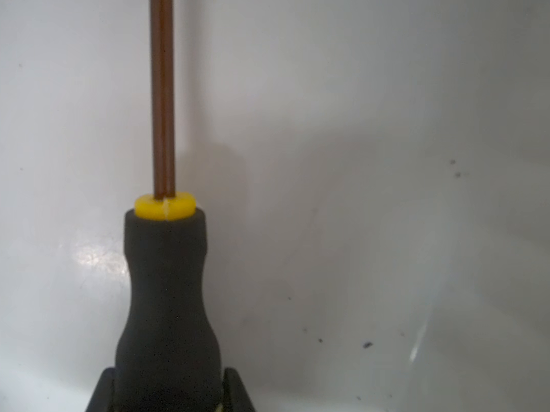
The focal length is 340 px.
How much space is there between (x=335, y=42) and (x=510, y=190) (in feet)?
0.17

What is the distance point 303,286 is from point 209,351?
0.114 ft

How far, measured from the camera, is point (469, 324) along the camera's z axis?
103 millimetres

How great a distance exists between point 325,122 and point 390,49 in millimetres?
20

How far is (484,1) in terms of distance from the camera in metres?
0.08

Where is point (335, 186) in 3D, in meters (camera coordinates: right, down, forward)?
(0.014, -0.005, 0.093)

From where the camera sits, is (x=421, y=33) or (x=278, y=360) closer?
(x=421, y=33)

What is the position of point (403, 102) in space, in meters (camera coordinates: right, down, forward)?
(0.028, -0.023, 0.089)

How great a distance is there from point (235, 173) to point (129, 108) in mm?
32

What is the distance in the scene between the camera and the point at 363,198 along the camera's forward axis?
0.310 ft

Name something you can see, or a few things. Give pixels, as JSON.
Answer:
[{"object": "screwdriver", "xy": [164, 289]}]

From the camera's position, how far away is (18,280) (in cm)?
8.9

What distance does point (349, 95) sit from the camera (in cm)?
8.7

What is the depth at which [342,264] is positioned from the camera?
10.0 cm

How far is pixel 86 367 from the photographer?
10.0 centimetres

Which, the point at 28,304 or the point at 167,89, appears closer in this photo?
the point at 167,89

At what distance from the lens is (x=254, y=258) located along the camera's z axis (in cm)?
9.7
